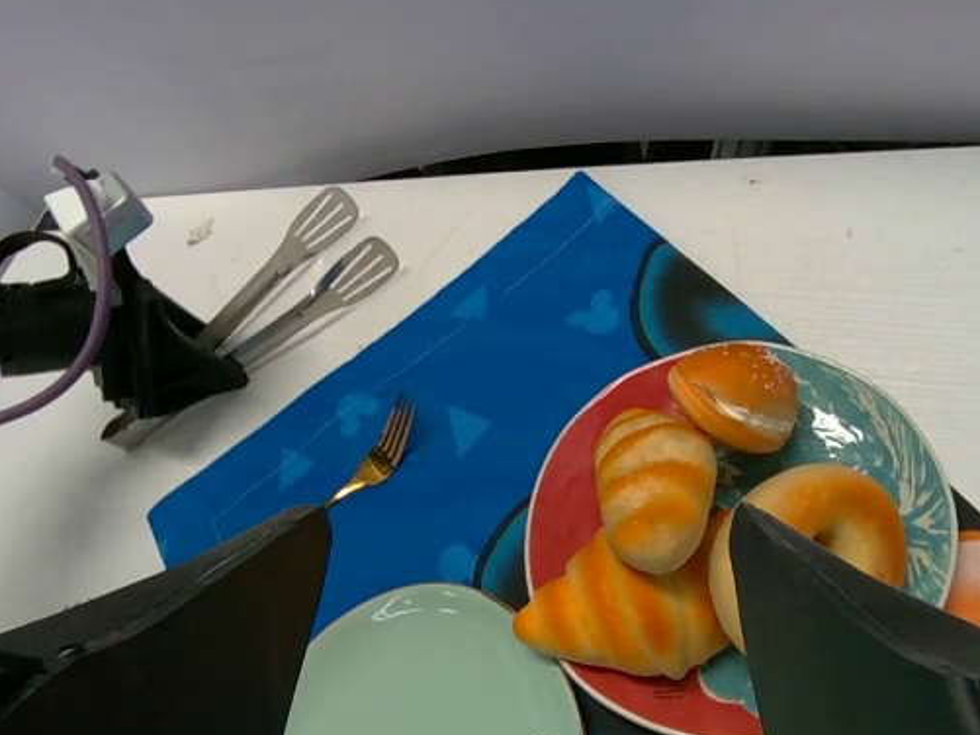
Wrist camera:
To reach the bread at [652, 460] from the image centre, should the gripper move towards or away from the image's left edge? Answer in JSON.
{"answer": "away from"}
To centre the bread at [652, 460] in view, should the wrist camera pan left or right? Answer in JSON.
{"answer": "right"}
